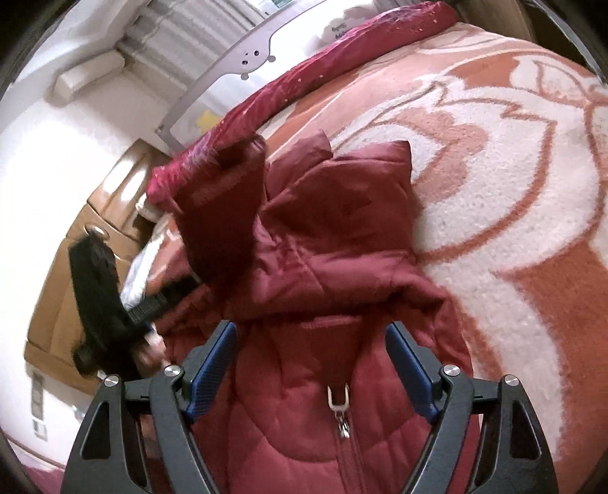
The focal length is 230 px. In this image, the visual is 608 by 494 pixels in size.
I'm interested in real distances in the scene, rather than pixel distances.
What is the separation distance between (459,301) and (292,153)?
31.9 cm

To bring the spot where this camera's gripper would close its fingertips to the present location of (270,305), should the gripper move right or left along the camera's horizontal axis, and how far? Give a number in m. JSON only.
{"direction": "left", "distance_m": 0.035}

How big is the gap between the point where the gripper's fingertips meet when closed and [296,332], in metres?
0.082

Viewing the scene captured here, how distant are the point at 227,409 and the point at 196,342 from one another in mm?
131

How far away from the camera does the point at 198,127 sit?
1.420 meters

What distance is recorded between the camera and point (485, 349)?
0.126 meters

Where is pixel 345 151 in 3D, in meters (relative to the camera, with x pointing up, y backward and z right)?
(0.188, -0.368, 0.065)

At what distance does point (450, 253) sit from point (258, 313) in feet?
0.616

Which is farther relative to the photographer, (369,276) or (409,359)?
(369,276)

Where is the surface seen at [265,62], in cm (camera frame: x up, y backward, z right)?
(121.6, -103.1, -26.1)

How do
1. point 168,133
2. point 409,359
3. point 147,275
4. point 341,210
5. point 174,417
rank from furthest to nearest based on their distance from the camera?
point 168,133 → point 147,275 → point 341,210 → point 409,359 → point 174,417

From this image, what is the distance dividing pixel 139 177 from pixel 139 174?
2.6 cm

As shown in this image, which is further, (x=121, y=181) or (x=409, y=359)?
(x=121, y=181)

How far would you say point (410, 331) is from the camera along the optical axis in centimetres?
14.3

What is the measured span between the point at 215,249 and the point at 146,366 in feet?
0.439

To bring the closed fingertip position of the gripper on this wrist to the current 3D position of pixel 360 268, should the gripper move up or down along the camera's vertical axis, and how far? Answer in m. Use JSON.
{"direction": "up", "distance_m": 0.030}

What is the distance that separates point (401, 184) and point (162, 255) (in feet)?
2.970

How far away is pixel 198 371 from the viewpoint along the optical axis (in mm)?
75

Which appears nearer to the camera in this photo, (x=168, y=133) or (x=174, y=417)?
(x=174, y=417)

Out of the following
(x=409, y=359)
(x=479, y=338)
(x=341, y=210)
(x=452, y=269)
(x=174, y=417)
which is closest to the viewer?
(x=174, y=417)

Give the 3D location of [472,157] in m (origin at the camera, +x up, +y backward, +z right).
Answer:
(0.121, -0.206, 0.194)

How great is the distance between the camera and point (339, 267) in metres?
0.194

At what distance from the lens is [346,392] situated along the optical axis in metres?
0.151

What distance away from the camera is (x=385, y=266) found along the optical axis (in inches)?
6.91

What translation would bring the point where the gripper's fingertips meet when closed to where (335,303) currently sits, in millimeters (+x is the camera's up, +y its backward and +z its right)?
(4, -51, 20)

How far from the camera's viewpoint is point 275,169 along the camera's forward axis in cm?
36.4

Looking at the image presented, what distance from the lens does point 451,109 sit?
0.258 metres
